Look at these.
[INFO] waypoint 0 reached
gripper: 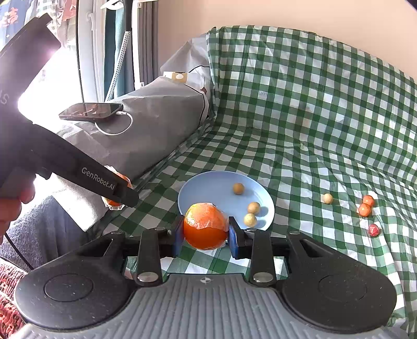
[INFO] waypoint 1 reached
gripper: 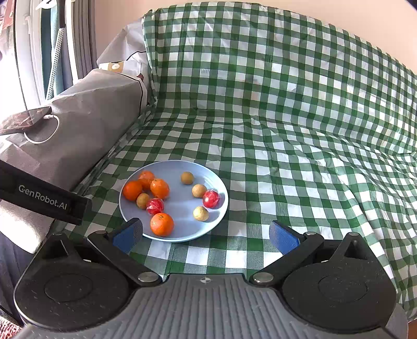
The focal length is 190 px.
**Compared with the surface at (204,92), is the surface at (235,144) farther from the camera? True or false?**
false

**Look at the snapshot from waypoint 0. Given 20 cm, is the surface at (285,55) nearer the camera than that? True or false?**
false

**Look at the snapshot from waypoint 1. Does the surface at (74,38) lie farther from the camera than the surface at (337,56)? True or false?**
true

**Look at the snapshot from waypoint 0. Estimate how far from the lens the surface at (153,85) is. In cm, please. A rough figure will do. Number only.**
54

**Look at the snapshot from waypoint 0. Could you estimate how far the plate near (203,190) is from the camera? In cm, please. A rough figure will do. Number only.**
43

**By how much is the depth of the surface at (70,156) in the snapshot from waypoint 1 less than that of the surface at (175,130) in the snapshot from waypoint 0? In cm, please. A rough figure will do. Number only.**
22

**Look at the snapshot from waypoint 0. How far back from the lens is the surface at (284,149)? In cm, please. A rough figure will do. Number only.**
60

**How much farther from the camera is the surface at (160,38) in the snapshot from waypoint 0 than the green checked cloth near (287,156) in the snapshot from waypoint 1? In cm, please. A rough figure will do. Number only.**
41

